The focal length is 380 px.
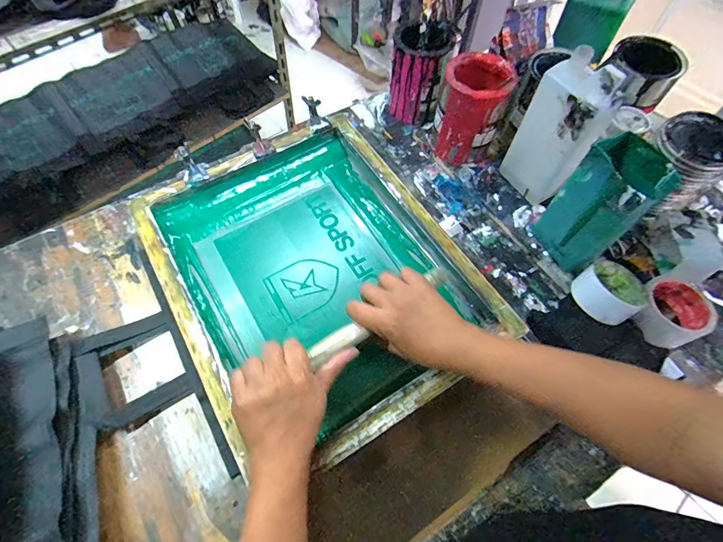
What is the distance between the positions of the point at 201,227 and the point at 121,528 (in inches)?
16.30

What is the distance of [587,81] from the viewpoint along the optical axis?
0.484 m

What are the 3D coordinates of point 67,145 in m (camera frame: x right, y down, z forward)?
(-0.933, -0.399, 1.193)

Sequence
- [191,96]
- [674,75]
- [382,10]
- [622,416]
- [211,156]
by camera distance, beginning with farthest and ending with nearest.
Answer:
[382,10], [191,96], [211,156], [674,75], [622,416]

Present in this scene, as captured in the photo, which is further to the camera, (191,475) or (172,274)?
(172,274)

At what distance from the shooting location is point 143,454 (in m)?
0.469

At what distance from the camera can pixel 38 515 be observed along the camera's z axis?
1.285 feet

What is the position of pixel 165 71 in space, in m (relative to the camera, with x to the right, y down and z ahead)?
(-0.711, -0.721, 1.359)

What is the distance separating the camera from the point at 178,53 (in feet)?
4.674

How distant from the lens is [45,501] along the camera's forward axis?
0.400 metres

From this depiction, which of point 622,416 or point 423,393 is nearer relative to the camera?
point 622,416

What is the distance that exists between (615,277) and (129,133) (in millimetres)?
1355

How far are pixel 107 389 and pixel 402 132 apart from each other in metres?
0.649

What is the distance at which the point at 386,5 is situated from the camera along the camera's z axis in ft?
6.267

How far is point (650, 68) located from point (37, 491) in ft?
3.289

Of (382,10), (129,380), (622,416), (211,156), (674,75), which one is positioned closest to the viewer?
(622,416)

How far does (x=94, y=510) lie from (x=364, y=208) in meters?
0.534

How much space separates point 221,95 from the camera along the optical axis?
131.8 centimetres

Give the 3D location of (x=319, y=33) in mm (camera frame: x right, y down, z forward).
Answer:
(-249, -1416, 2240)

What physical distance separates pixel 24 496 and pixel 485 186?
0.736 meters

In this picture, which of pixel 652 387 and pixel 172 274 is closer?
pixel 652 387

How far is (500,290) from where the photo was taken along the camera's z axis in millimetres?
585

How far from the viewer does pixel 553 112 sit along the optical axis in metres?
0.523
